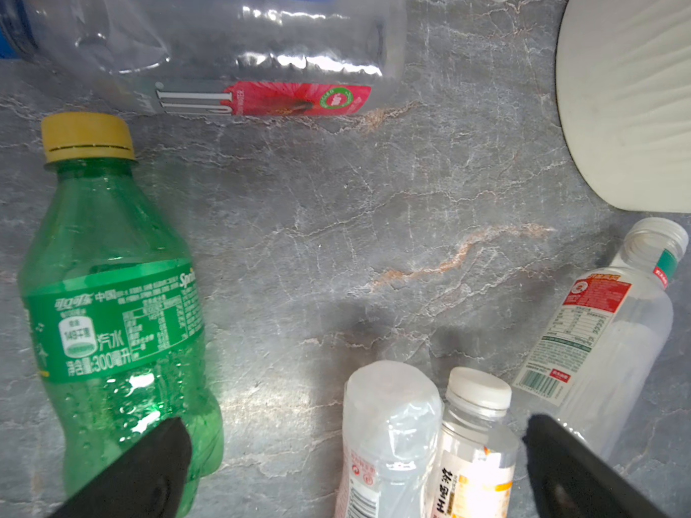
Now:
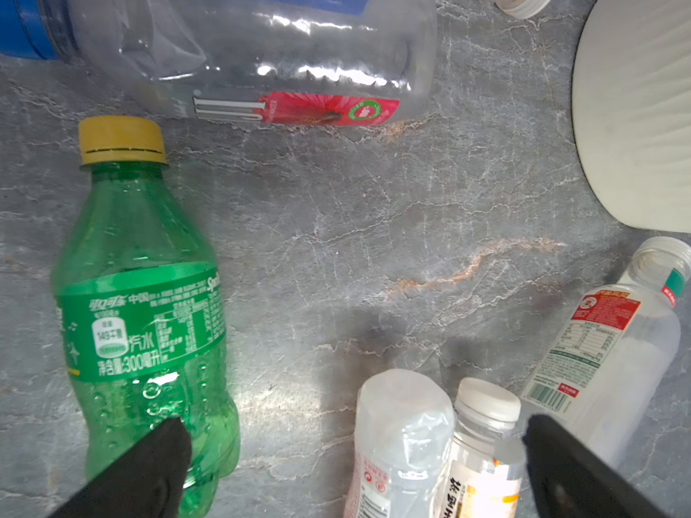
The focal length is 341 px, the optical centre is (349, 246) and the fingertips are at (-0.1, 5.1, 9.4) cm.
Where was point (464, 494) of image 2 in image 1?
[456, 483]
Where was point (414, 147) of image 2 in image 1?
[395, 136]
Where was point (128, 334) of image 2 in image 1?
[96, 333]
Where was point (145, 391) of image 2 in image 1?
[117, 390]
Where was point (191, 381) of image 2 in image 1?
[166, 379]
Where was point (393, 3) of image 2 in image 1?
out of view
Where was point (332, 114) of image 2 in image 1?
[303, 103]
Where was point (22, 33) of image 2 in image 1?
out of view
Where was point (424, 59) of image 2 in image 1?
[395, 43]
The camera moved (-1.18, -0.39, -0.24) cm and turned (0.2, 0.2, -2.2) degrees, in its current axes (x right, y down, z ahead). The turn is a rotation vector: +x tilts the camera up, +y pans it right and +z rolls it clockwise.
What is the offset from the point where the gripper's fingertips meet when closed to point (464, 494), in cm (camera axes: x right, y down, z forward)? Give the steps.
In image 1: (456, 483)
Lens distortion: small
Corrected for the turn = (456, 483) rotated by (-0.2, -0.2, 2.2) degrees = (446, 488)
Disparity in x = 446 - 464 = -18 px
Pixels from centre = 446 - 349 = 97 px
Depth = (focal length × move right - pixels from centre × move ahead) / disparity = (341 × (-1.18) - 97 × (-0.24)) / (-18) = (-402.38 - (-23.28)) / (-18) = -379.1 / (-18) = 21.1 cm
Right of the camera ≈ 7.1 cm
Down from the camera ≈ 14.4 cm
From the fingertips = (right, down, depth) - fingertips = (7.1, 14.4, 21.1) - (-0.1, 5.1, 9.4) = (7.2, 9.3, 11.7) cm
Between the fingers? no
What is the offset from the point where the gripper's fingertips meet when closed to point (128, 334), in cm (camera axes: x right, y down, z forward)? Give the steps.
In image 1: (96, 333)
Lens distortion: small
Corrected for the turn = (96, 333) rotated by (-0.2, -0.2, 2.2) degrees = (91, 325)
Disparity in x = 91 - 128 = -37 px
Pixels from centre = 91 - 349 = -258 px
Depth = (focal length × move right - pixels from centre × move ahead) / disparity = (341 × (-1.18) - (-258) × (-0.24)) / (-37) = (-402.38 - 61.92) / (-37) = -464.3 / (-37) = 12.5 cm
Right of the camera ≈ -8.1 cm
Down from the camera ≈ 3.0 cm
From the fingertips = (right, down, depth) - fingertips = (-8.1, 3.0, 12.5) - (-0.1, 5.1, 9.4) = (-8.0, -2.1, 3.1) cm
Between the fingers? no
